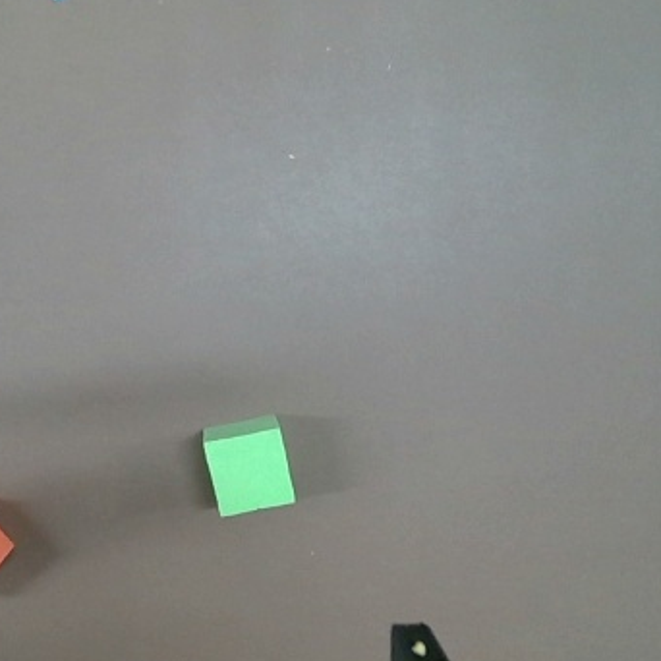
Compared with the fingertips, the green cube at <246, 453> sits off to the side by 3.2 centimetres to the right.
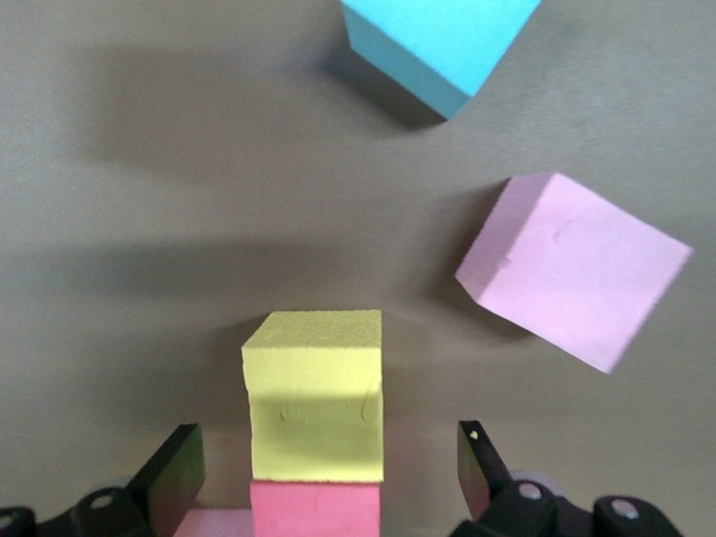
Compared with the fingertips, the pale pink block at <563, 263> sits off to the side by 9.1 centimetres to the right.
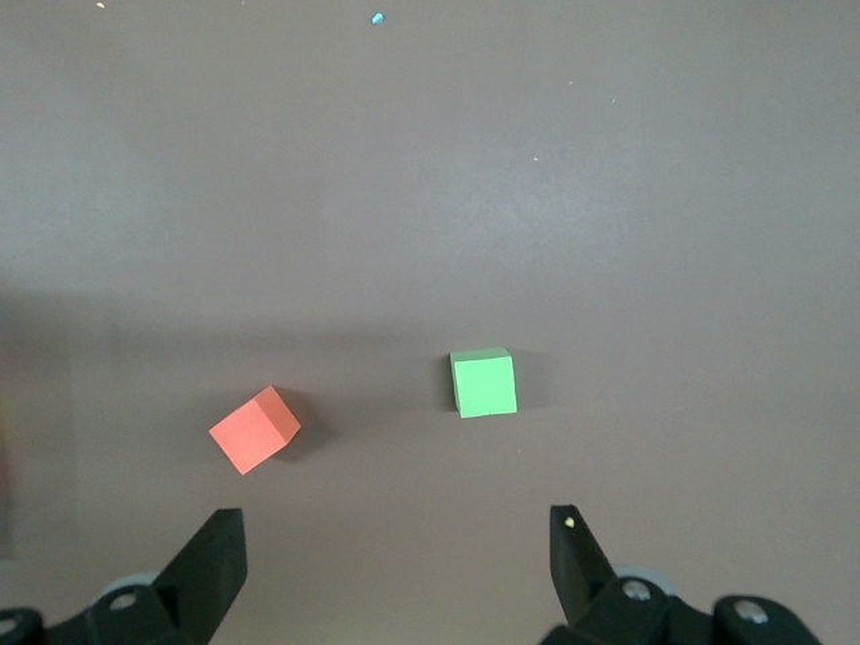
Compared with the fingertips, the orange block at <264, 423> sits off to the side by 16.1 centimetres to the left.
